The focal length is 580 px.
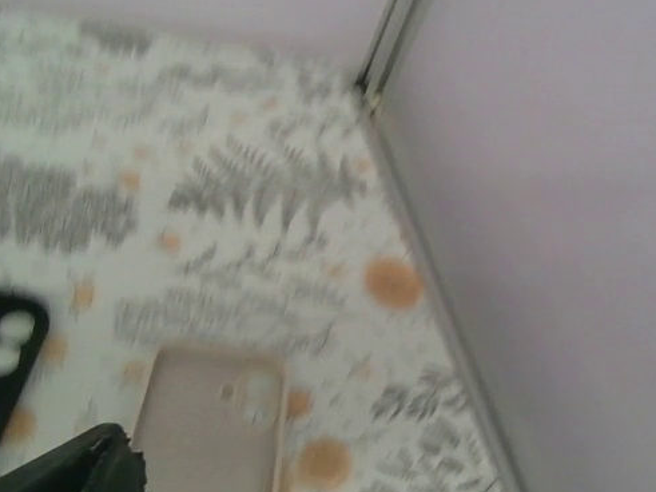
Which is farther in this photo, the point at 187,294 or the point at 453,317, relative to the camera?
the point at 453,317

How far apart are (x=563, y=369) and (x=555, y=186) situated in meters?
0.121

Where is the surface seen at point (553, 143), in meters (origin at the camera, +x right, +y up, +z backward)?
(0.150, 0.068, -0.366)

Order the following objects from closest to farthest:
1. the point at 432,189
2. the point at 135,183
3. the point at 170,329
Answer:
the point at 170,329 → the point at 135,183 → the point at 432,189

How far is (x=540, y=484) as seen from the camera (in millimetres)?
362

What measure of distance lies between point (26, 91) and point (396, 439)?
0.349 metres

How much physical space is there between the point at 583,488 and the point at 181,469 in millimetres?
238

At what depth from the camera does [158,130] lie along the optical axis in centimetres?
44.5

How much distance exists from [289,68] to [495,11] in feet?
0.673

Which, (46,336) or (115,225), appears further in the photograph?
(115,225)

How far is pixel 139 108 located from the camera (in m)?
0.454

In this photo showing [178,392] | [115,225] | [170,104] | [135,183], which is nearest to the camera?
[178,392]

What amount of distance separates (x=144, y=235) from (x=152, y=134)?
9.6 centimetres

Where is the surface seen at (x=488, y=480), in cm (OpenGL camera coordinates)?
(9.7, -14.1, -33.4)

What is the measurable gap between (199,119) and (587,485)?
382 millimetres

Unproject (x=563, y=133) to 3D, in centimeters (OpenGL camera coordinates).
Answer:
(15.3, 7.4, -35.7)

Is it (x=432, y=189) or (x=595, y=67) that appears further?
(x=432, y=189)

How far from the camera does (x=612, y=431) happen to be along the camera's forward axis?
1.057ft

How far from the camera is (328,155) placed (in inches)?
19.06

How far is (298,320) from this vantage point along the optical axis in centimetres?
37.3

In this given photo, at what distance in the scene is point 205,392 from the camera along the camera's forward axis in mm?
325

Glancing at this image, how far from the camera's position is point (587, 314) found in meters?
0.340

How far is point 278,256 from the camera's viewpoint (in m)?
0.401
